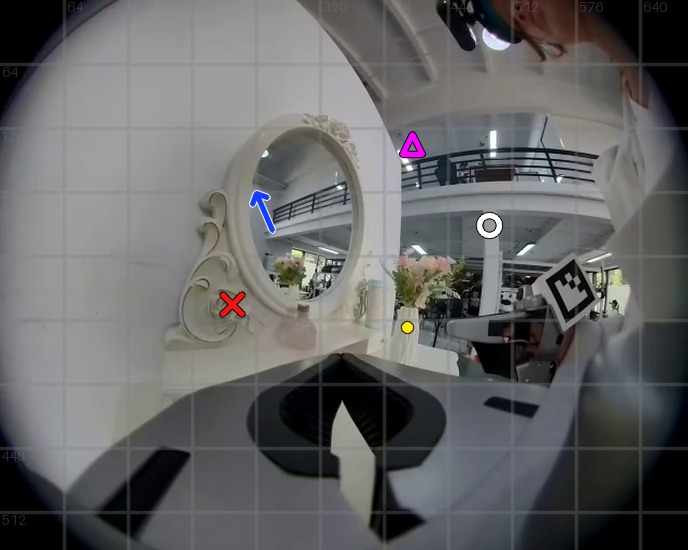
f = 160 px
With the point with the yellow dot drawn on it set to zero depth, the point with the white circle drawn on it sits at 155 centimetres.
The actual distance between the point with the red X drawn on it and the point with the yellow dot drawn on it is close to 41 centimetres.
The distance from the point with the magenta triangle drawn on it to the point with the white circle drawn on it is 331 centimetres.
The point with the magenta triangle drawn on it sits 357 centimetres from the camera.
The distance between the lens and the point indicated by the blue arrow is 34 centimetres.
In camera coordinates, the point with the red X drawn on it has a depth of 30 centimetres.
